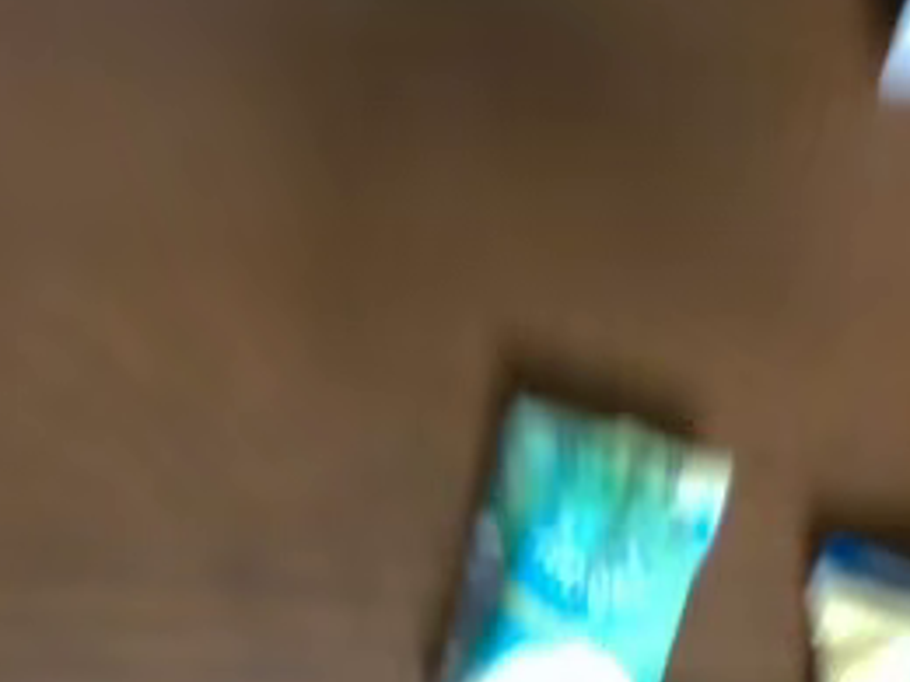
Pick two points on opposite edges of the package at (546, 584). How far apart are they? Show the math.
Actual size: about 4.7 cm
Edges: (469, 565), (676, 618)
Size in the image = sqrt((676 - 469)^2 + (618 - 565)^2) = 214 px
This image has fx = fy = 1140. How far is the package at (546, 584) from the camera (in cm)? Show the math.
Depth = focal length * actual size / size in the image = 1140 * 4.7 / 214 = 25.0 cm
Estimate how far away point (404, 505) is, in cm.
27.2
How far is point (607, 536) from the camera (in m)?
0.246
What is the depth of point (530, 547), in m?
0.245
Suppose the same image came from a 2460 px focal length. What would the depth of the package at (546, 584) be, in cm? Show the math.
Depth = focal length * actual size / size in the image = 2460 * 4.7 / 214 = 54.0 cm
